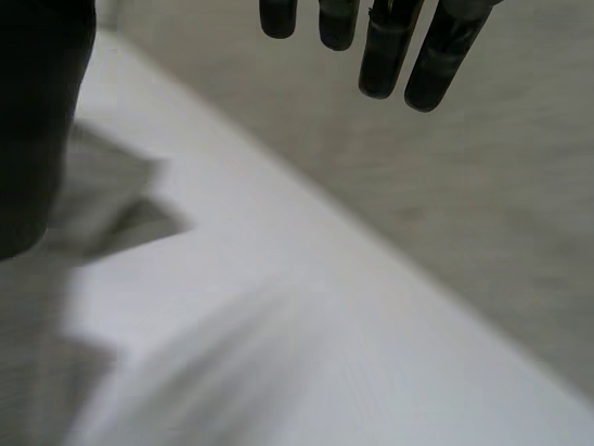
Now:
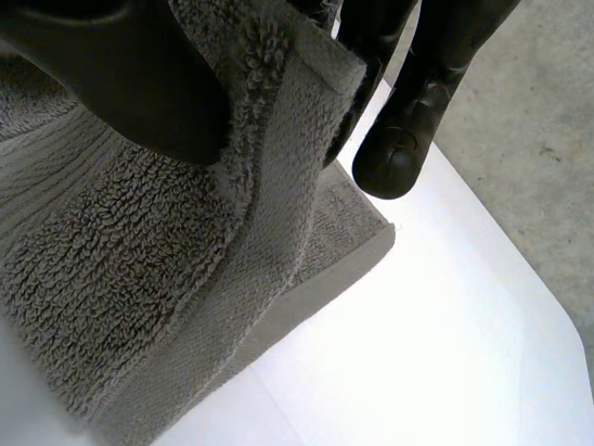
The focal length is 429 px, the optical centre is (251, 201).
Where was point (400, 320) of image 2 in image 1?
out of view
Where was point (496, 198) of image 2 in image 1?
[523, 331]
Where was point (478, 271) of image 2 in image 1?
[524, 434]
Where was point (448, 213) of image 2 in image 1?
[477, 373]
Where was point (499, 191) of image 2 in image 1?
[523, 324]
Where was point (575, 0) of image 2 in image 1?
[526, 157]
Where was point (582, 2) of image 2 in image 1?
[533, 158]
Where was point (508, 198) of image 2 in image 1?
[535, 329]
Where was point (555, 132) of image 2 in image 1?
[555, 265]
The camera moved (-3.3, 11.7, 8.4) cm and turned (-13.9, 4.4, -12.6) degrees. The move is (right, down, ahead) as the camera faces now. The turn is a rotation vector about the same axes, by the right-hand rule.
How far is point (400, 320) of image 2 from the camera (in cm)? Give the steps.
Same point in image 1: out of view, so can't triangulate
Depth ≈ 31.7 cm
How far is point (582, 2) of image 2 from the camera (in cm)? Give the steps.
Same point in image 1: (533, 158)
Lens distortion: small
With the camera's turn undone = (533, 158) rotated by (13.9, -4.4, 12.6) degrees = (511, 114)
Shift in y = 114 - 2 = 112 px
Pixels from centre = 114 - 201 = -87 px
Depth = (focal length * move down - pixels from centre * move ahead) / shift = (429 * 11.7 - (-87) * 8.4) / 112 = (5019.3 - (-730.8)) / 112 = 5750.1 / 112 = 51.3 cm
